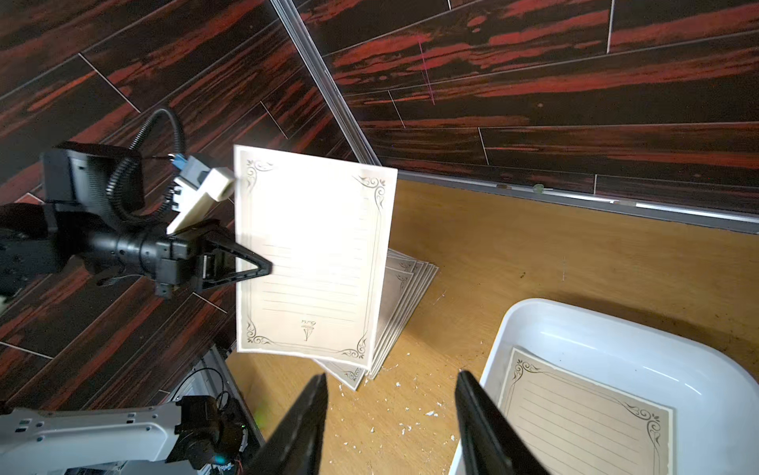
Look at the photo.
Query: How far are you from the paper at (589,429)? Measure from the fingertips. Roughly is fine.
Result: roughly 404 mm
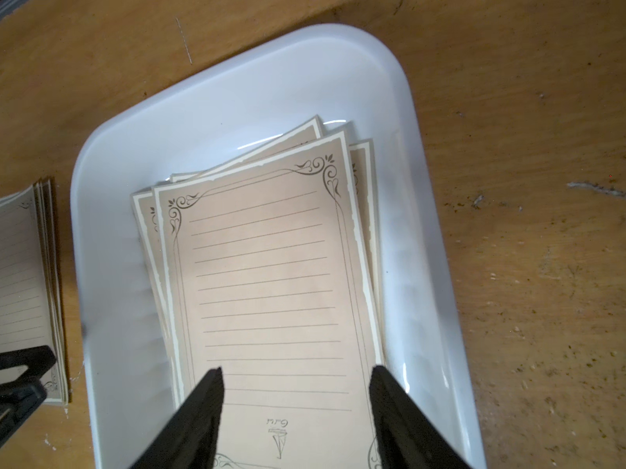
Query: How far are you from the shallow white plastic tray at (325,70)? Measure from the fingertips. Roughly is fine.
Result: roughly 155 mm
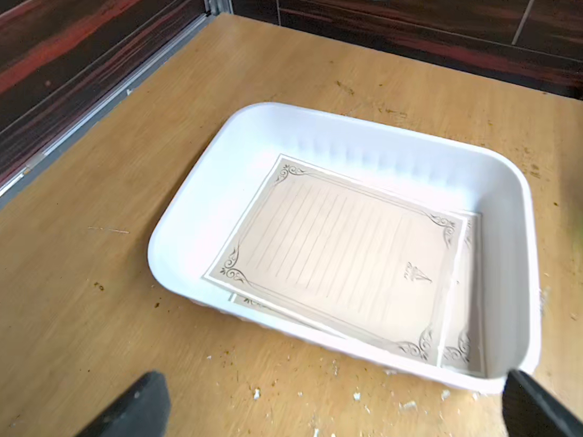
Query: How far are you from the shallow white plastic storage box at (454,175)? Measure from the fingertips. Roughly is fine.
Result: roughly 371 mm
